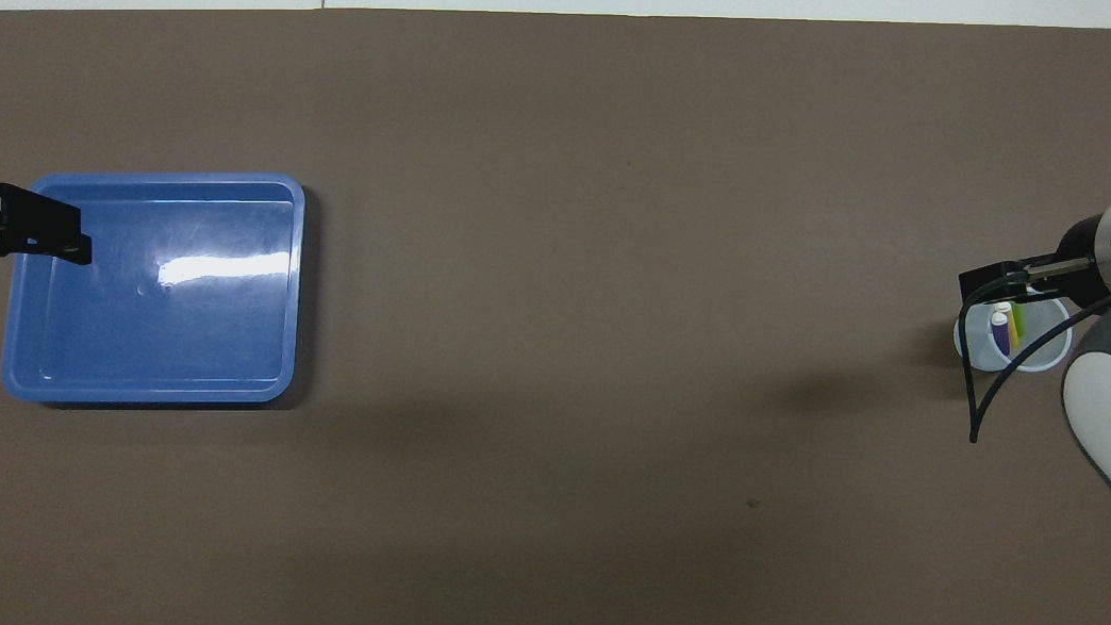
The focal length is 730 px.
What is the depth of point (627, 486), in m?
0.85
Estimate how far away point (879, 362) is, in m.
0.88
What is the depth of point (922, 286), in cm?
89.1
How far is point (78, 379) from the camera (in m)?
0.85
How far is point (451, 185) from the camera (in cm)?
89.7
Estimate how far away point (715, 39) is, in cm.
93.3
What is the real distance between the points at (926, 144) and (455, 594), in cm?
78.3
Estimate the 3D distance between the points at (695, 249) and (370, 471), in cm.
46.4
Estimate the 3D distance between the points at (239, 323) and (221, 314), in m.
0.03
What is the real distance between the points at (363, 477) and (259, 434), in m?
0.13
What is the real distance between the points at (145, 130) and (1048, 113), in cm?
113.1
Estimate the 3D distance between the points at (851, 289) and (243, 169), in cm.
75.9
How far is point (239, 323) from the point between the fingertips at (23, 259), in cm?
32.7
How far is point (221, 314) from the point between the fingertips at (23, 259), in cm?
32.9
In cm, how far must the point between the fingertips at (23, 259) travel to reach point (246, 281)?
33.6
